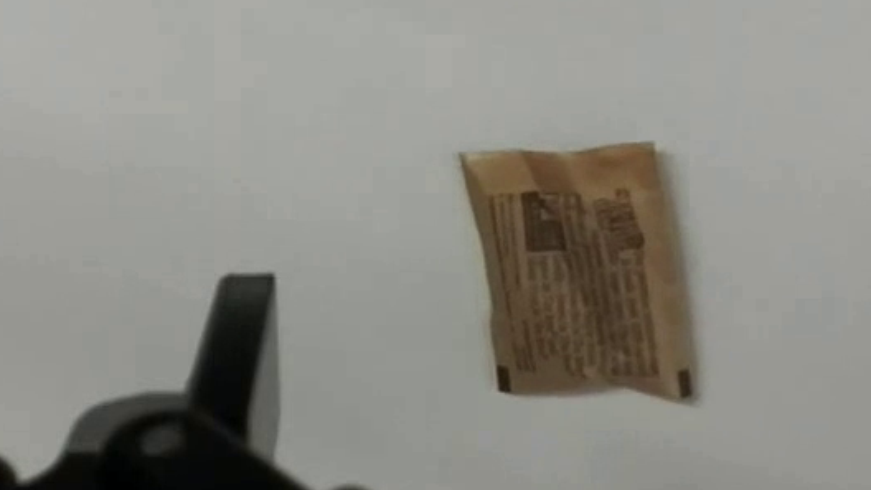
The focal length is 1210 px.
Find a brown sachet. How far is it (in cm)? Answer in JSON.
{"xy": [574, 213], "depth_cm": 28.2}
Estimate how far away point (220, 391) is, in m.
0.13
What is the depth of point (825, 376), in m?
0.27
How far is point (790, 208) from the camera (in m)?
0.26
